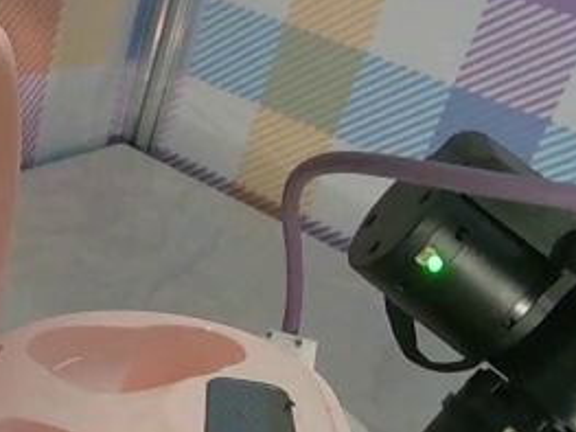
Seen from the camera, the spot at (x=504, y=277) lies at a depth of 12.9 in.
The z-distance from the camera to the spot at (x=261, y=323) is 25.1 in.
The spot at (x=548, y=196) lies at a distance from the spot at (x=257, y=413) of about 9.3 in.
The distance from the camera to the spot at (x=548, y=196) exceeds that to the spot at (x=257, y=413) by 8.6 in.
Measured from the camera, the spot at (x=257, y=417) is 3.4 in away.
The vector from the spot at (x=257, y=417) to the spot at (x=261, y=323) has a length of 21.9 in.
